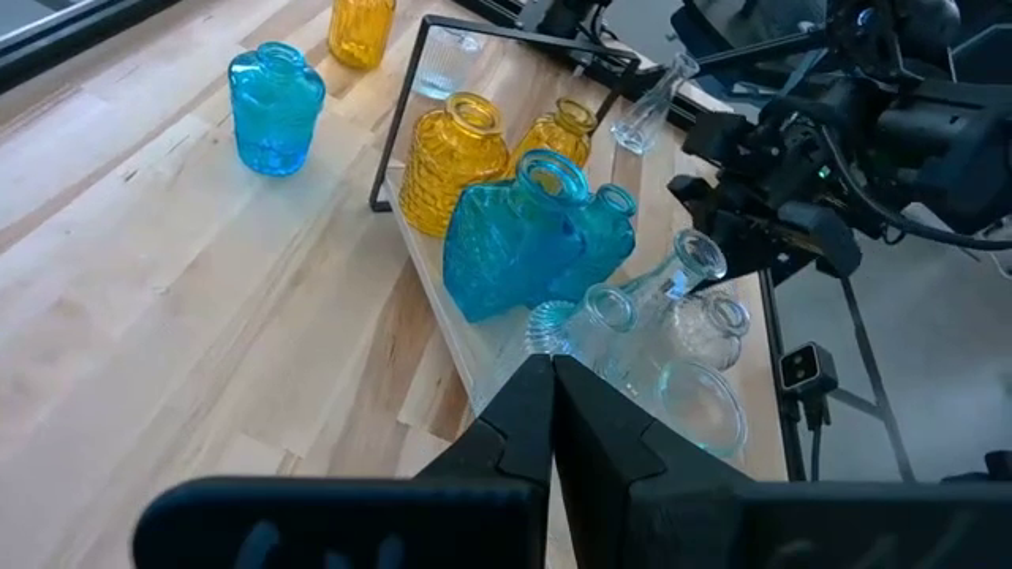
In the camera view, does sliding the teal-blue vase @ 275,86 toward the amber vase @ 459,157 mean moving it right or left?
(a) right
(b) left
a
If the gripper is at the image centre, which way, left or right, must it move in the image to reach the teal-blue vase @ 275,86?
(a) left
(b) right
a
